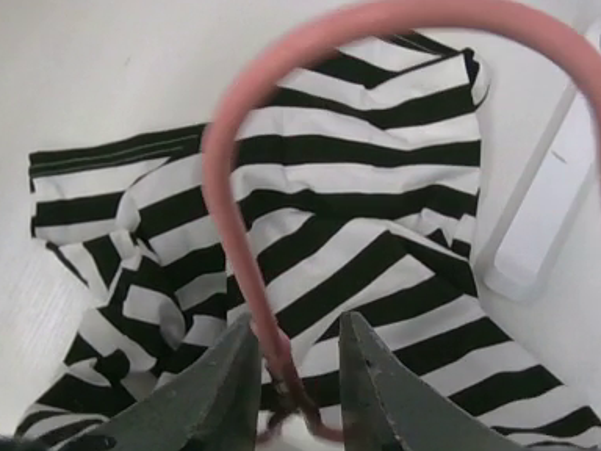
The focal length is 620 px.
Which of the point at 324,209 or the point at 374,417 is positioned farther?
the point at 324,209

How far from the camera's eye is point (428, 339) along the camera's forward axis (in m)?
0.36

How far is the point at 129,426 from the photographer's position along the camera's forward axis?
0.08 meters

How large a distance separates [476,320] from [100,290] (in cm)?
24.5

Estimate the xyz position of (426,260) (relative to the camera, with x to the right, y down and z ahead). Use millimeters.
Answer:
(77, 22, 375)

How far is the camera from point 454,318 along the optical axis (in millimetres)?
363

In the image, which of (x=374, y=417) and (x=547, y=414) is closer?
(x=374, y=417)

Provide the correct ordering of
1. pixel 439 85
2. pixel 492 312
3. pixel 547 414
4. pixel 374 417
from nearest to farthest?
pixel 374 417, pixel 547 414, pixel 492 312, pixel 439 85

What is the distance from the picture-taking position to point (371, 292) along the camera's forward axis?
0.36m

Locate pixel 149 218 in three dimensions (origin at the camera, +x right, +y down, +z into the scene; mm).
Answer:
(-94, -4, 384)

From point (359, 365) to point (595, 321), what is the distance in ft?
1.11

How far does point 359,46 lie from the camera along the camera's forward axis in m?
0.44

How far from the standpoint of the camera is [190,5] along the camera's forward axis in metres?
0.47

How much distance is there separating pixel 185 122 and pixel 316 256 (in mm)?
143

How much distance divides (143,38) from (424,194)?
241mm

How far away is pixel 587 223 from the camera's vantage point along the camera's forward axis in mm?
406

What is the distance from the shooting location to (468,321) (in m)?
0.36

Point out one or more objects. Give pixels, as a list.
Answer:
- triangular clothes hanger [415, 11]
